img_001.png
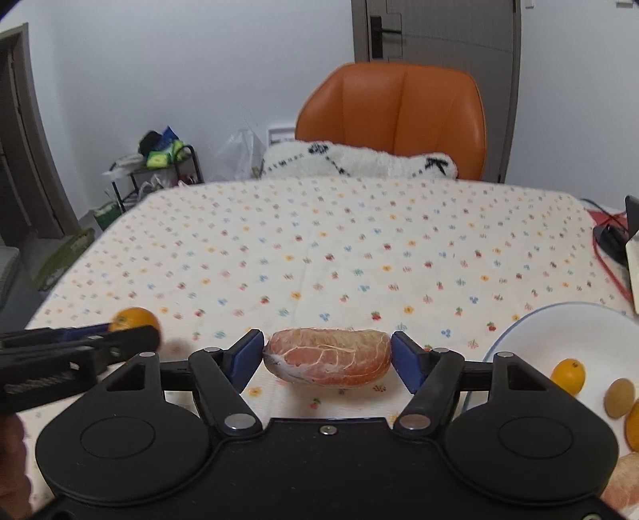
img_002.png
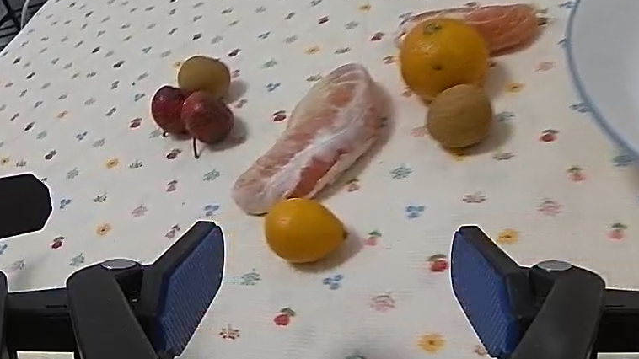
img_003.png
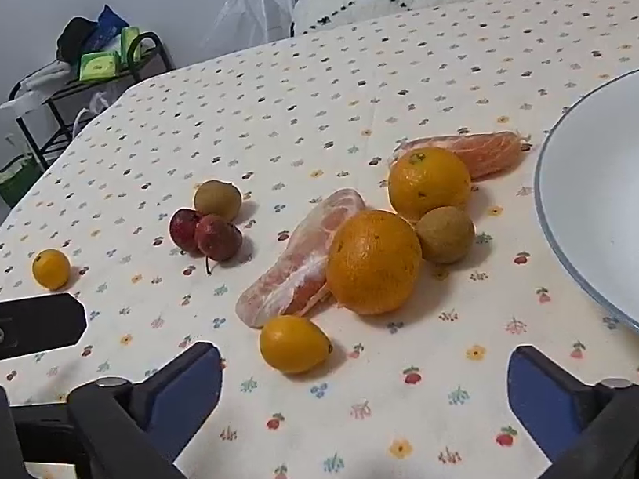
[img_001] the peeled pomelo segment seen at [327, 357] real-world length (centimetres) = 5.7
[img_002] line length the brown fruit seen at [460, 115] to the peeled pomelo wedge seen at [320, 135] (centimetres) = 5.7
